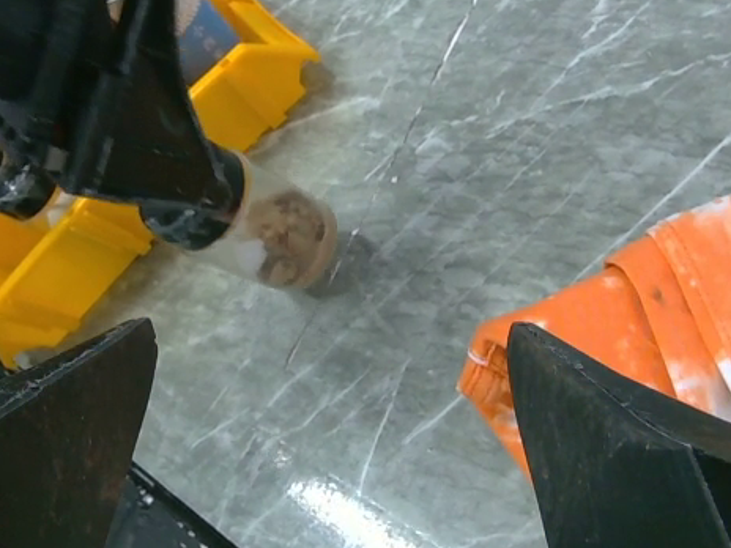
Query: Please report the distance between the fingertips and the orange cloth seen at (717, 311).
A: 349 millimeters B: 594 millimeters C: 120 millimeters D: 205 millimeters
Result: D
